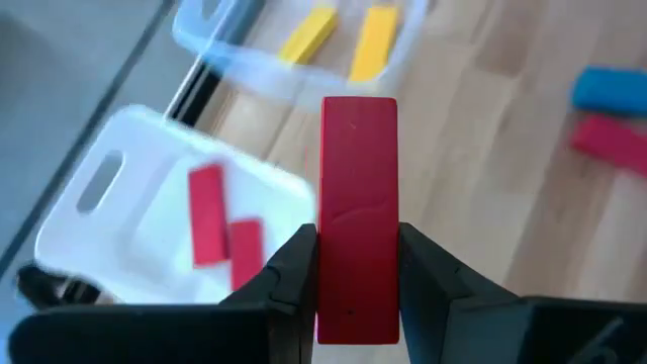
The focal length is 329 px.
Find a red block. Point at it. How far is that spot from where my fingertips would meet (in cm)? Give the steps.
Where the fingertips would meet: pixel (356, 242), depth ≈ 11.0 cm
Red block: pixel (359, 254), depth ≈ 9.5 cm
Forward = object depth − fingertip depth = 9.5 − 11.0 = -1.5 cm
Right of the fingertips ≈ 0.0 cm
Down from the fingertips ≈ 0.1 cm
Straight-line distance = √(forward² + right² + down²) = √((-1.5)² + 0.0² + 0.1²) = 1.5 cm
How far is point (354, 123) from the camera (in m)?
0.102
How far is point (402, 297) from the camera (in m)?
0.097
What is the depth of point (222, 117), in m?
0.343
